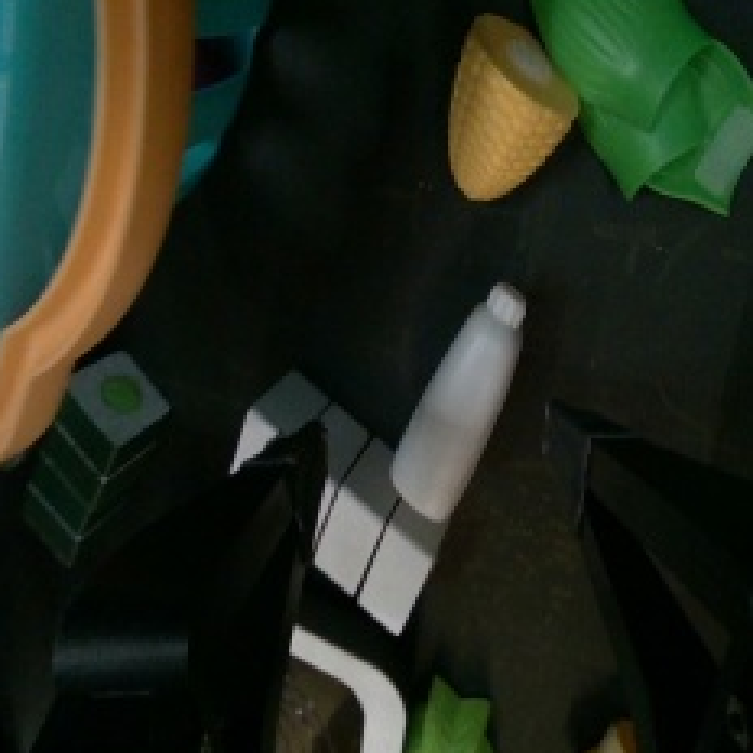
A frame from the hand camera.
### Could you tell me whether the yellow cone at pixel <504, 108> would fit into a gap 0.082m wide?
yep

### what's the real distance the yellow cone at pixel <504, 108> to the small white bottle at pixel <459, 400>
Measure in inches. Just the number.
2.8

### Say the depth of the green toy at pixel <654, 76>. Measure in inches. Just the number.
5.9

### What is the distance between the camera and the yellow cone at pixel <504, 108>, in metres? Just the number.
0.150

